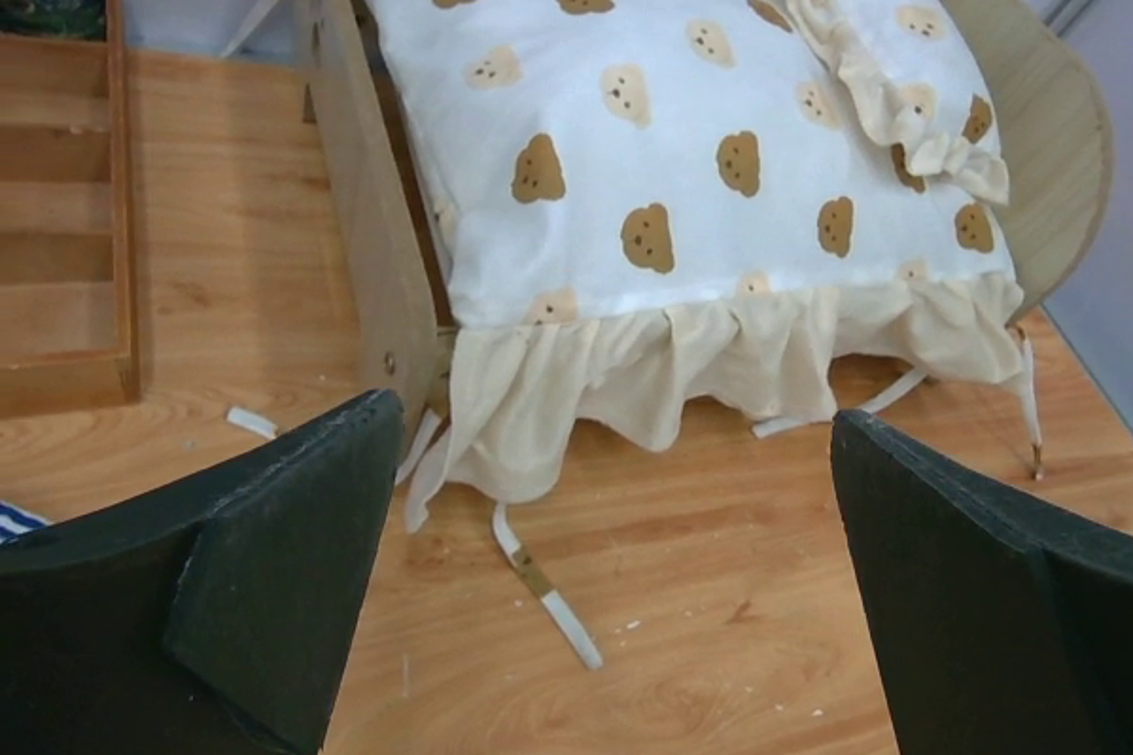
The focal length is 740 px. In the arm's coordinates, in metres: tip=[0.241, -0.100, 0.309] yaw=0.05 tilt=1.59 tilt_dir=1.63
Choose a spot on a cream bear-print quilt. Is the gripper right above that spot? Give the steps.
Cream bear-print quilt: pixel (674, 218)
Where the gripper would land: (410, 733)
Gap right in the image: about 0.079 m
Gap up in the image: about 0.243 m
Image right, in the arm's axes = (cos(yaw), sin(yaw)) = (cos(0.05), sin(0.05)) = (0.999, 0.050)
Image up, in the arm's axes = (-sin(yaw), cos(yaw)) = (-0.050, 0.999)
Move = gap right * image right + gap up * image up = 0.079 * (0.999, 0.050) + 0.243 * (-0.050, 0.999) = (0.067, 0.247) m
New position = tip + move = (0.241, -0.100) + (0.067, 0.247) = (0.308, 0.147) m
Length of the move = sqrt(0.067^2 + 0.247^2) = 0.256 m
Lined up (within 0.02 m)? 0.256 >= 0.02, so no
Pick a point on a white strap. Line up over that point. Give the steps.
White strap: pixel (502, 530)
Where the gripper would land: (410, 733)
Gap right in the image: about 0.029 m
Gap up in the image: about 0.108 m
Image right, in the arm's axes = (cos(yaw), sin(yaw)) = (cos(0.05), sin(0.05)) = (0.999, 0.050)
Image up, in the arm's axes = (-sin(yaw), cos(yaw)) = (-0.050, 0.999)
Move = gap right * image right + gap up * image up = 0.029 * (0.999, 0.050) + 0.108 * (-0.050, 0.999) = (0.024, 0.109) m
New position = tip + move = (0.241, -0.100) + (0.024, 0.109) = (0.265, 0.009) m
Length of the move = sqrt(0.024^2 + 0.109^2) = 0.112 m
Lined up before the move (within 0.02 m)? 0.112 >= 0.02, so no
